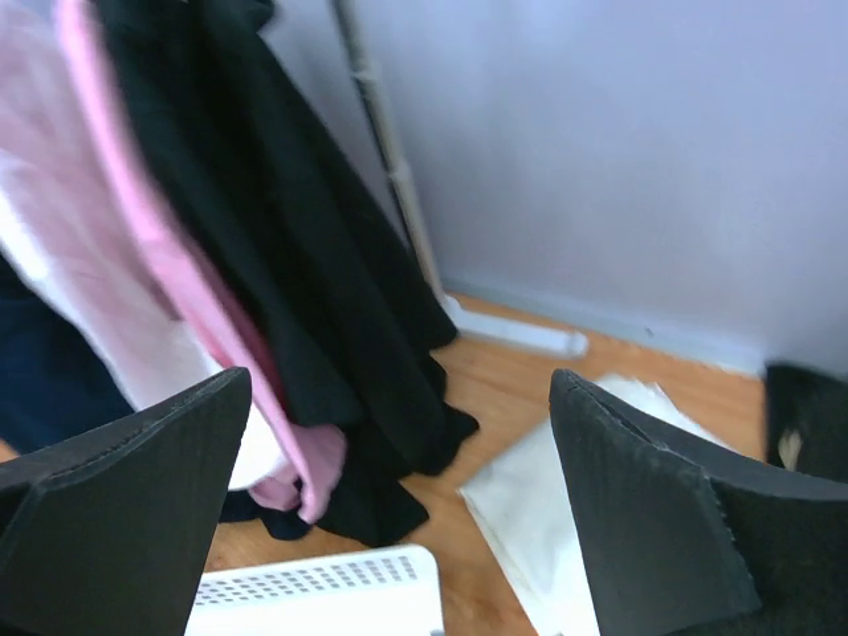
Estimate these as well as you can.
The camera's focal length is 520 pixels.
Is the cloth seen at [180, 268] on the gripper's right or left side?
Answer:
Left.
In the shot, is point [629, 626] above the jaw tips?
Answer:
No.
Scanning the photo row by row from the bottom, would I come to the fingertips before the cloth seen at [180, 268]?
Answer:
Yes.
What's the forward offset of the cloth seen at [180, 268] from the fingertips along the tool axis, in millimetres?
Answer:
~109 mm.
